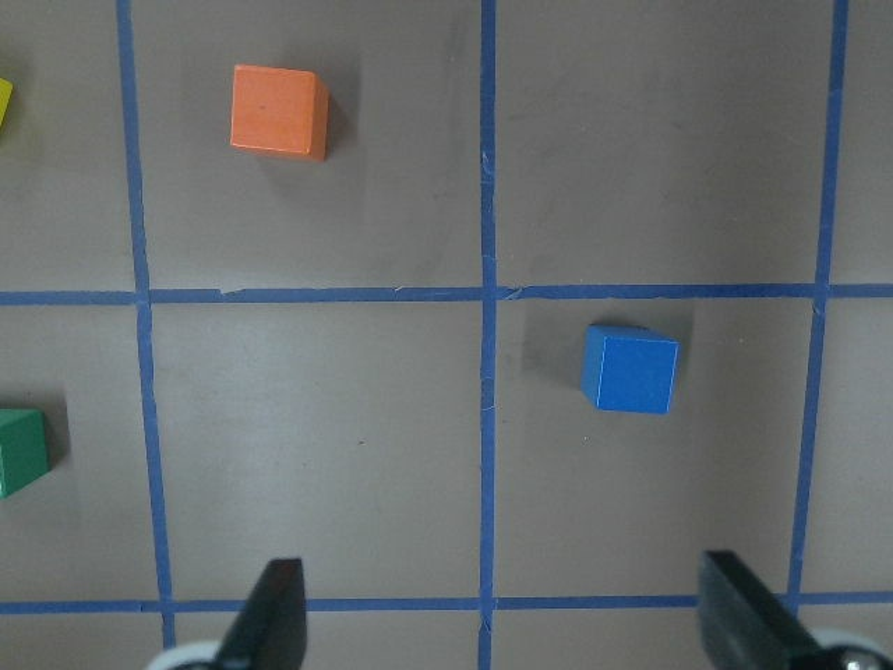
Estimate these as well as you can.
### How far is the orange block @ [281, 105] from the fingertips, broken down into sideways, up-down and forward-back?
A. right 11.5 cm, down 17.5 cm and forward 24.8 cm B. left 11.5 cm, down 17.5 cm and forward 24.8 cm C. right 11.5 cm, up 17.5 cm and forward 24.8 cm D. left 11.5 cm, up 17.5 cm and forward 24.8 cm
D

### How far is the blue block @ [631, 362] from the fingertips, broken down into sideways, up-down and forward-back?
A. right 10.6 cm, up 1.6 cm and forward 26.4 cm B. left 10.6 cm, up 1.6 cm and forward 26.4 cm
A

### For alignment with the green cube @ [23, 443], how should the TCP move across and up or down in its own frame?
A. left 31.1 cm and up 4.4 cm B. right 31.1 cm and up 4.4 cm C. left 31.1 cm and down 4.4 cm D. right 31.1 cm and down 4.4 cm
C

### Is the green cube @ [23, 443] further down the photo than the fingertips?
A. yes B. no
B

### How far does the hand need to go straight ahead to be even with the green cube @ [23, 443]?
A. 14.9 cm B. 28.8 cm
B

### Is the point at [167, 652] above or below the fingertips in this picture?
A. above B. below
B

